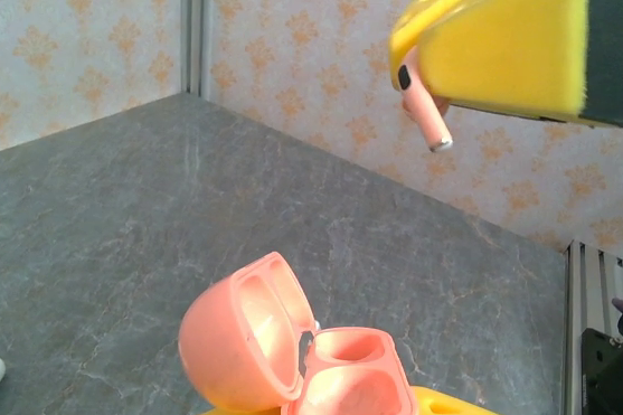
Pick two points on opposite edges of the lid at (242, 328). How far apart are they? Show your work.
Physical span ≈ 2.0 cm
Opposite edges: (218, 282), (282, 404)
Span in the image = sqrt((282 - 218)^2 + (404 - 282)^2) = 138 px
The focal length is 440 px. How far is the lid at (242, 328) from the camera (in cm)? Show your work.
Distance from the camera = focal length * physical span / span in the image = 440 * 2.0 / 138 = 6.4 cm
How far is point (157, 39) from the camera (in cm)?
72.4
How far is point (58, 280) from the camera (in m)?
0.407
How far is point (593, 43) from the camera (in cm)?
9.8
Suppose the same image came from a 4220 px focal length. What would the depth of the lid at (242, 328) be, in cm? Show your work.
Distance from the camera = focal length * physical span / span in the image = 4220 * 2.0 / 138 = 61.2 cm
